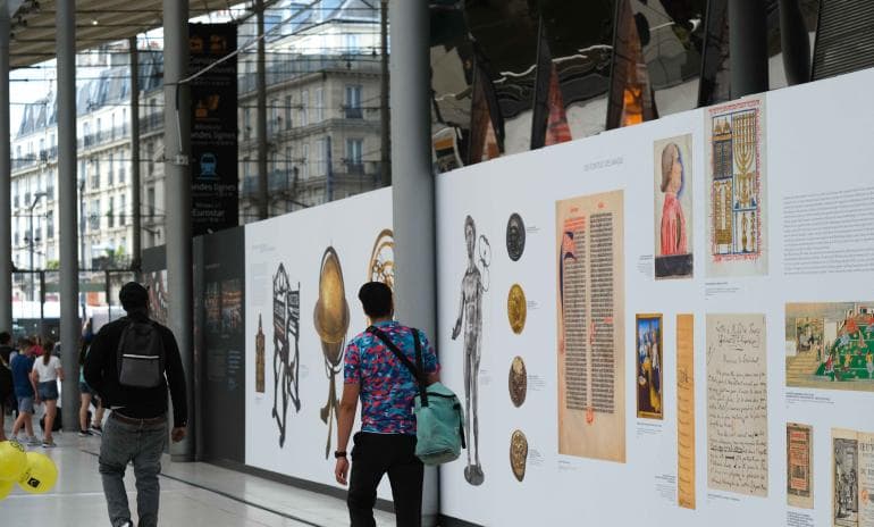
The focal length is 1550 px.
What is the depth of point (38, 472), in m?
9.828
